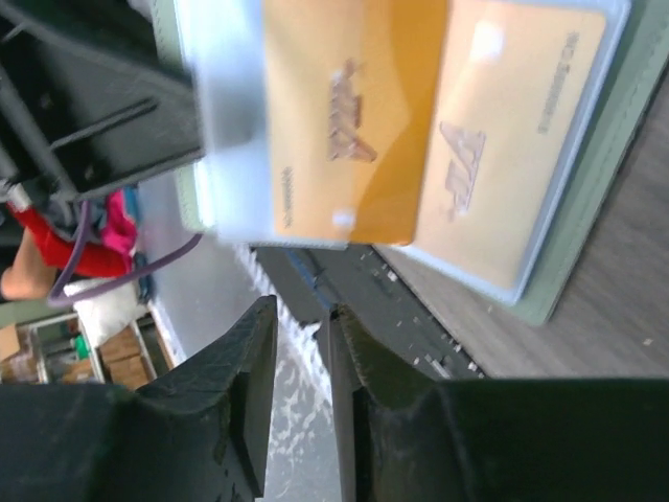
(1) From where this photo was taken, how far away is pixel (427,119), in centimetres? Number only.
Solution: 15.4
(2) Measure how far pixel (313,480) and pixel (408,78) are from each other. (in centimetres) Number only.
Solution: 32.4
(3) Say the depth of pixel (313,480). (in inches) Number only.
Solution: 14.2
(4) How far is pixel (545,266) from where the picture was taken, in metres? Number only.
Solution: 0.152
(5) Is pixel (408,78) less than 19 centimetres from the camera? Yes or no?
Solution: Yes
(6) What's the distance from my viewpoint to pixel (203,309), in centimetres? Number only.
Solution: 53.0
